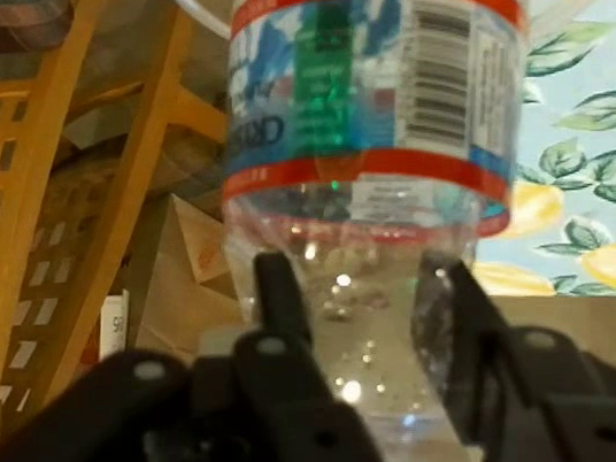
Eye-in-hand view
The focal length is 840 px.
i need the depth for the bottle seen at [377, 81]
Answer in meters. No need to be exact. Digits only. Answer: 0.15
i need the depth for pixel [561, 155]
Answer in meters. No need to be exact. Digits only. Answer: 0.51
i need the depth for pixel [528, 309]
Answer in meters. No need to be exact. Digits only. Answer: 1.56
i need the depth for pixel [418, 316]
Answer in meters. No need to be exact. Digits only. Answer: 0.16
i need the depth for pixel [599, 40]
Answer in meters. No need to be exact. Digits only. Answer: 0.42
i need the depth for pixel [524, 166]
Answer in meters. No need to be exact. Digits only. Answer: 0.53
